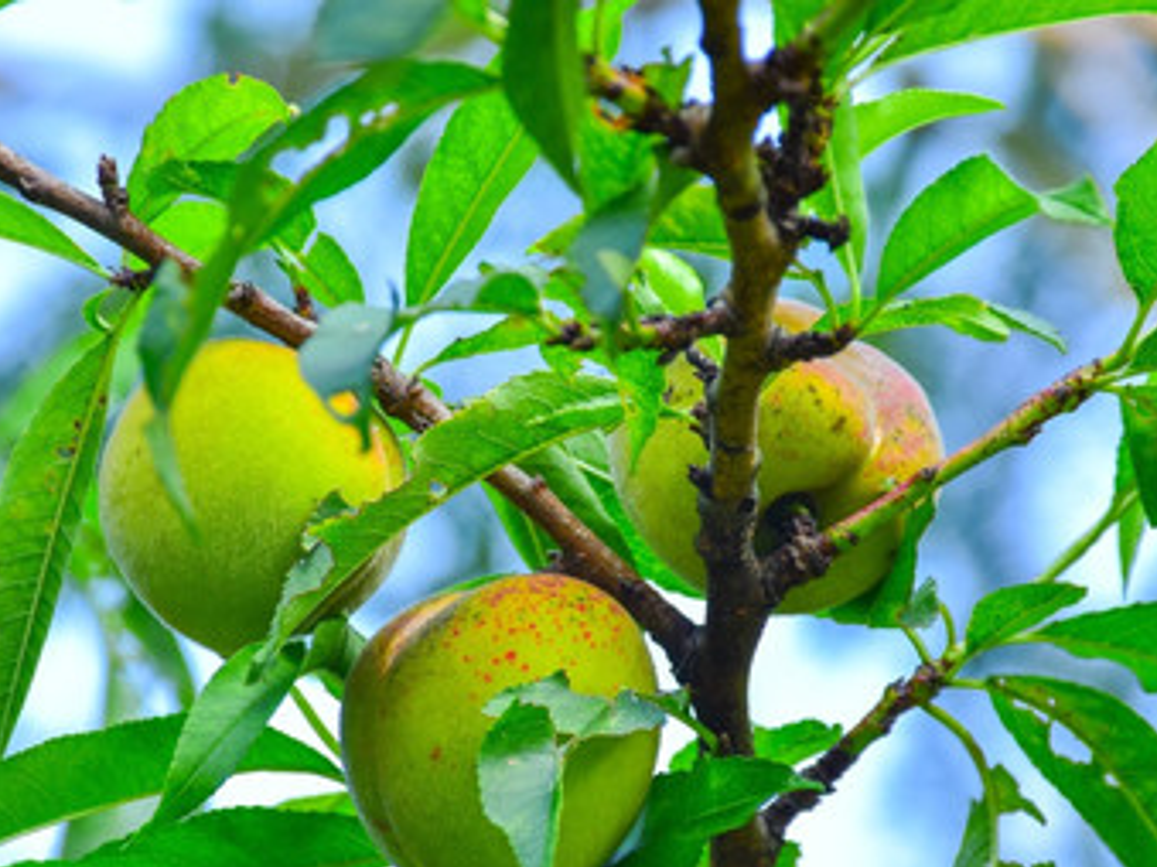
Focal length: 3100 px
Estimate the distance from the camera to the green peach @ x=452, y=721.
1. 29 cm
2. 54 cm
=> 2.
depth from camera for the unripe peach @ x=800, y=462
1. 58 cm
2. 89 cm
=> 1.
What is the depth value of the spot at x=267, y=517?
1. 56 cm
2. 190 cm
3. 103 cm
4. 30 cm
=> 1.
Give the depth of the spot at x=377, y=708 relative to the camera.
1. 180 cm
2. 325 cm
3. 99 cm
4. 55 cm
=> 4.
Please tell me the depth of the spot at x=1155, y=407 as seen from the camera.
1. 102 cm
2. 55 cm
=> 2.
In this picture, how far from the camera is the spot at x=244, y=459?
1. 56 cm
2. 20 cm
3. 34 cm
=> 1.
